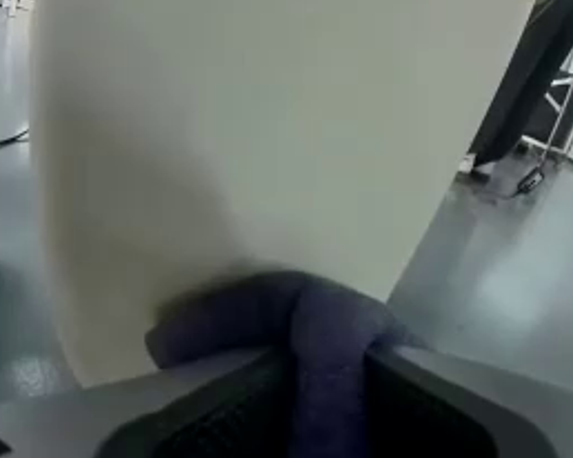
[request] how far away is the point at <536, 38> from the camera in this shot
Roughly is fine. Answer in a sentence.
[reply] The estimated depth of the point at <536, 38> from the camera is 88 cm.
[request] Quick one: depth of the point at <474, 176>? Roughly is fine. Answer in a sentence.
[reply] The depth of the point at <474, 176> is 131 cm.
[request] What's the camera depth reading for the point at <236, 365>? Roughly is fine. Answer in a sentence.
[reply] In camera coordinates, the point at <236, 365> has a depth of 9 cm.
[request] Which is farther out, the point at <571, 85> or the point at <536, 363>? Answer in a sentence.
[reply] Ranking the point at <571, 85> and the point at <536, 363> by depth, the farther comes out as the point at <571, 85>.
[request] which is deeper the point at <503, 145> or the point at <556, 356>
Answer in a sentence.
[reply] Of the point at <503, 145> and the point at <556, 356>, the one with the larger depth is the point at <503, 145>.
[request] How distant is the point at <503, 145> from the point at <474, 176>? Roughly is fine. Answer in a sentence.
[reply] The distance from the point at <474, 176> to the point at <503, 145> is 19 cm.
